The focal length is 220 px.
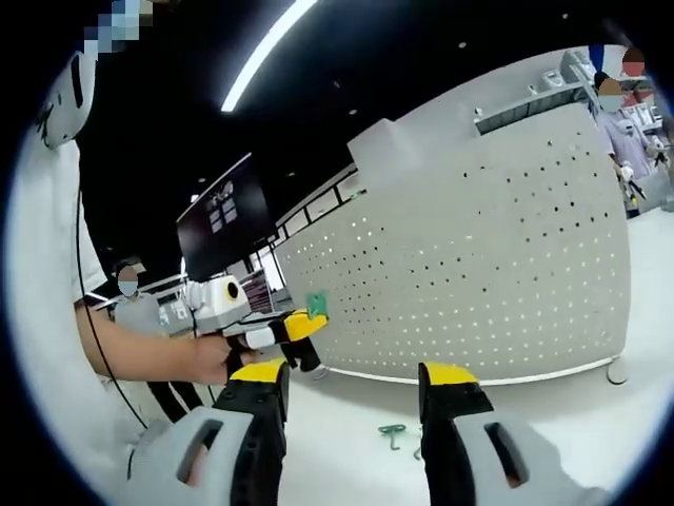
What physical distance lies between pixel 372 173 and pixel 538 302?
2.977 meters

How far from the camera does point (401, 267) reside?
348 mm

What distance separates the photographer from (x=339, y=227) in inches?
16.12

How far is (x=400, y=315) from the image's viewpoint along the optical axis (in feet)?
1.226

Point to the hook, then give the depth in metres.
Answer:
(316,306), 0.254 metres

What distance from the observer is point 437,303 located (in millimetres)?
322

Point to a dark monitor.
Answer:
(226, 216)

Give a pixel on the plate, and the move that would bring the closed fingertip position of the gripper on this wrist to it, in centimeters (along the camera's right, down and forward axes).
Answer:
[473, 274], offset (16.0, -3.5, 14.6)

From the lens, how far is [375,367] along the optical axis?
45.3cm

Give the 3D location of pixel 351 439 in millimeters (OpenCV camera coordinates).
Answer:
(4, 305, 288)

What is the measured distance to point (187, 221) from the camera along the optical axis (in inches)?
33.09

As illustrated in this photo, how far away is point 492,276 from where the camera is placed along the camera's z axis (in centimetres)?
25.6

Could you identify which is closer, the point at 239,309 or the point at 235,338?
the point at 235,338

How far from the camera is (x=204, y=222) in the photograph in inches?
31.67

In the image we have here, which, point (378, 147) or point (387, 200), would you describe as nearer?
point (387, 200)

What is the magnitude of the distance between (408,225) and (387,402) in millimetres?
331

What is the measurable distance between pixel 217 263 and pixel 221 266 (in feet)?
0.097

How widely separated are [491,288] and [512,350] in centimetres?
11.2

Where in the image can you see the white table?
(548,422)

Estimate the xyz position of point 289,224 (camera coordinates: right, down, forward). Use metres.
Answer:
(-1.447, -0.857, 5.209)

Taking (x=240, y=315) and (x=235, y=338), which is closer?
(x=235, y=338)
